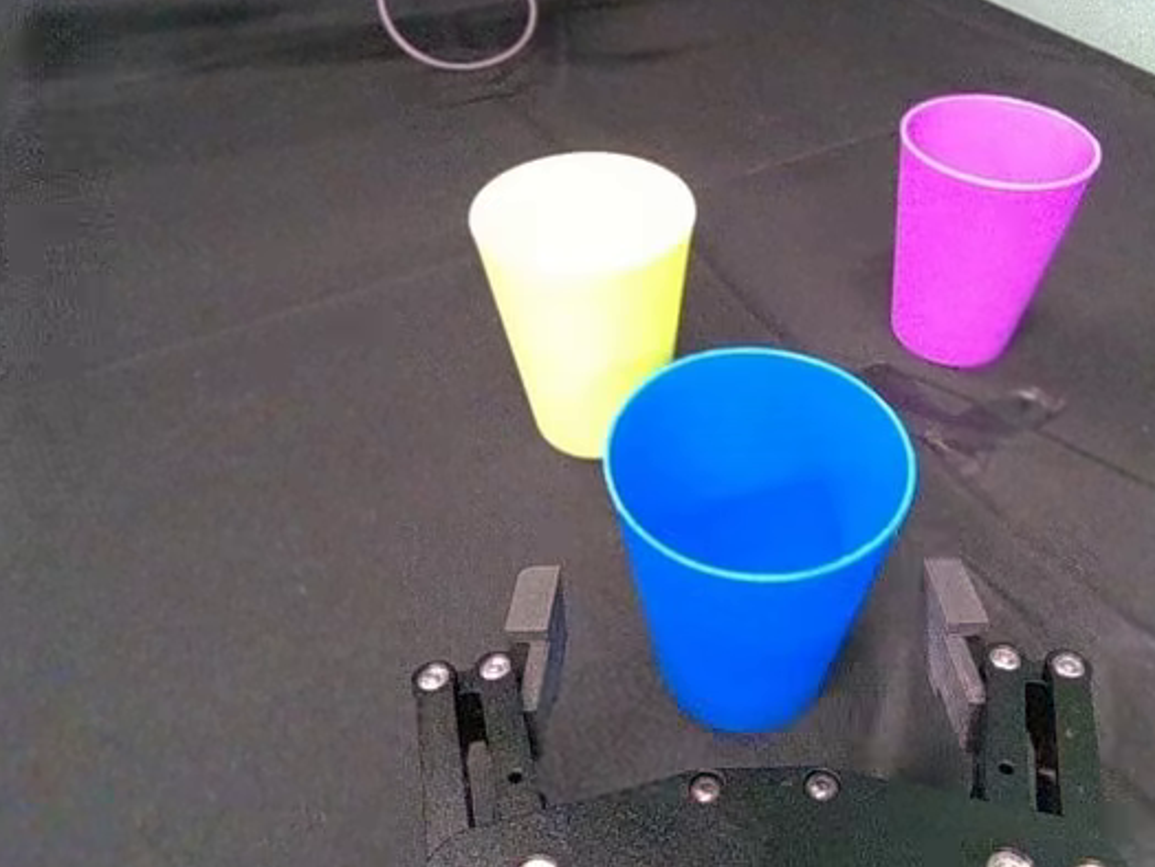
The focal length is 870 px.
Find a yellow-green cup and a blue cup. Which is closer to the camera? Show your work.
Yellow-green cup: at (581, 234), depth ≈ 27.4 cm
Blue cup: at (757, 467), depth ≈ 22.2 cm
Comparison: 22.2 < 27.4
Answer: blue cup
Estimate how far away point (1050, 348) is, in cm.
32.9
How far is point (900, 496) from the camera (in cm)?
17.8
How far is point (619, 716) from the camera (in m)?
0.220
